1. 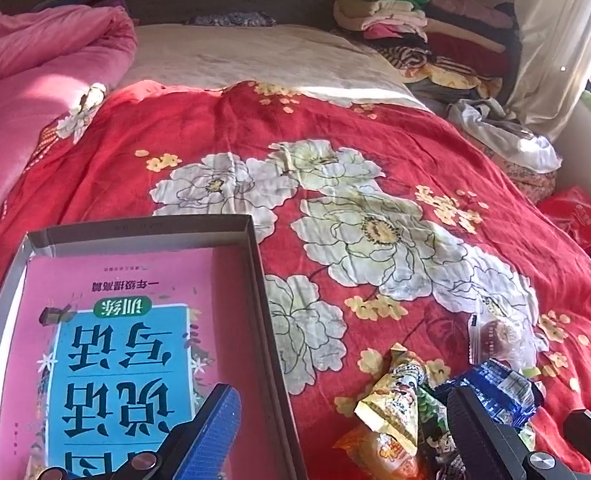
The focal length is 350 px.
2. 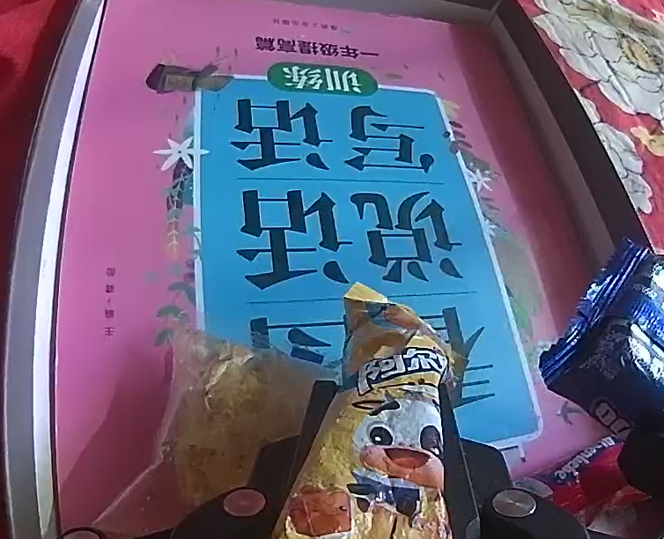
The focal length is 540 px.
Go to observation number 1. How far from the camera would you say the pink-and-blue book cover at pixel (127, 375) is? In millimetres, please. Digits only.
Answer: 213
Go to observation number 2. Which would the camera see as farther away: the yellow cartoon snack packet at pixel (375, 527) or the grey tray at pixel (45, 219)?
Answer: grey tray
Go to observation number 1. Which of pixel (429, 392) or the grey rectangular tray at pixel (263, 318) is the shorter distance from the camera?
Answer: pixel (429, 392)
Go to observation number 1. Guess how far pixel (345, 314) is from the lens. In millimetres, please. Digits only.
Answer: 273
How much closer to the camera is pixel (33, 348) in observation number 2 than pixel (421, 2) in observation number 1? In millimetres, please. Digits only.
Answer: 1232
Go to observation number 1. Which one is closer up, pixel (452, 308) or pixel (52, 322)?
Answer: pixel (52, 322)
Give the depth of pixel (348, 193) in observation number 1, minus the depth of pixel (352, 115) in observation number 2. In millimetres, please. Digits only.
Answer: 160
